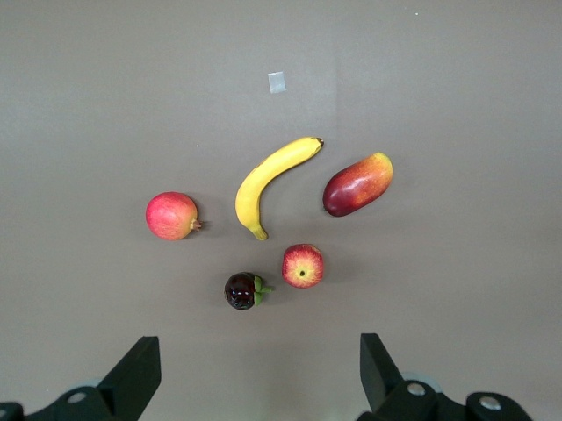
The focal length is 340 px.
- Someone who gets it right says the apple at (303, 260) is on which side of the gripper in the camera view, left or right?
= right
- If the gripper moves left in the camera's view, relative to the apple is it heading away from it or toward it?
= away from it
